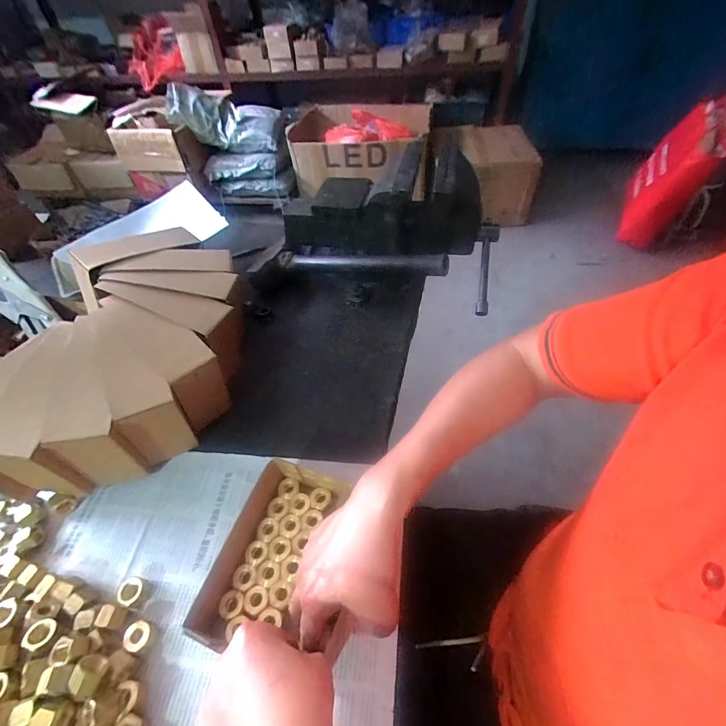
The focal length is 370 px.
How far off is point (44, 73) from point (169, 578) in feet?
7.060

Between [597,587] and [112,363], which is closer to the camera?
[597,587]

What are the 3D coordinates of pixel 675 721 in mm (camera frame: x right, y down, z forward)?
(154, 177, 183)

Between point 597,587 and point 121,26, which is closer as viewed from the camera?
point 597,587

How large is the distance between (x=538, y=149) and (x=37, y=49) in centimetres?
211.4

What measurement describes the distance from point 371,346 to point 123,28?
2039mm

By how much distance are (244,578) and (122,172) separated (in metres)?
1.943

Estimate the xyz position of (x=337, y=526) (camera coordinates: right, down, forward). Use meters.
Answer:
(-0.020, 0.129, 0.292)

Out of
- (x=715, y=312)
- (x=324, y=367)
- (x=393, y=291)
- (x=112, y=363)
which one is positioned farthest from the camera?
(x=393, y=291)

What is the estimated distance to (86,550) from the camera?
0.387m

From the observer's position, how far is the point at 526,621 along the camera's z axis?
0.353 m

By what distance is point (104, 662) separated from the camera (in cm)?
30.1

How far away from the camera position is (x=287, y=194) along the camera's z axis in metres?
1.685

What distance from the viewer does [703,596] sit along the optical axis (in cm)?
17.3

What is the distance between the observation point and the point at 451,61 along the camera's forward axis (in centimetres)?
195.2

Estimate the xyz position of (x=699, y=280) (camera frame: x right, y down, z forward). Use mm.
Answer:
(221, -54, 243)

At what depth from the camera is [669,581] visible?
19.6 cm

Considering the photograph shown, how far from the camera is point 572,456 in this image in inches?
42.13

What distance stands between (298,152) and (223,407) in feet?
4.764

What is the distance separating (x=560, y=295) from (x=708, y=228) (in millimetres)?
700

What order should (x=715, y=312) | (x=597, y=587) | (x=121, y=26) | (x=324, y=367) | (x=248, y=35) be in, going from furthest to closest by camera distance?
(x=121, y=26)
(x=248, y=35)
(x=324, y=367)
(x=597, y=587)
(x=715, y=312)

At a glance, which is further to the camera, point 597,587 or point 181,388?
point 181,388

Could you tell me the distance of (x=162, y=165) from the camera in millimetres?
1570
